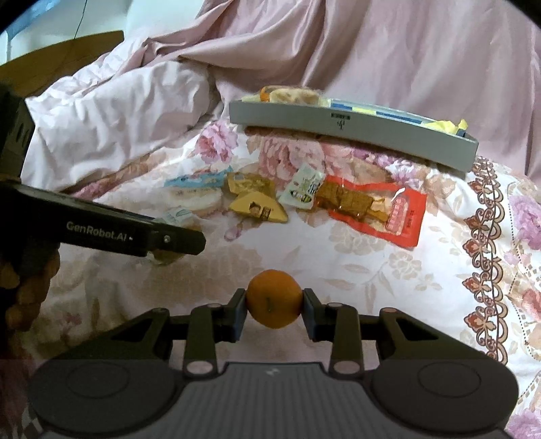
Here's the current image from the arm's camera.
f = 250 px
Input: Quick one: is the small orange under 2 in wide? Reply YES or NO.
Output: YES
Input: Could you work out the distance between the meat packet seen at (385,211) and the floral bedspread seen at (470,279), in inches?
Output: 4.7
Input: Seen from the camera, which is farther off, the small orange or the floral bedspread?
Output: floral bedspread
